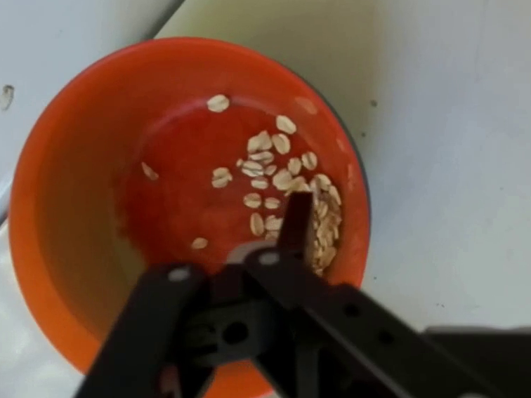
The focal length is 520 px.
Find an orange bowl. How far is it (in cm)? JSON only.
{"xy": [106, 217], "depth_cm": 20.3}
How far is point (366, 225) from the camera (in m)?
0.17
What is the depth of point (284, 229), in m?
0.13
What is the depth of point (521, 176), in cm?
22.5
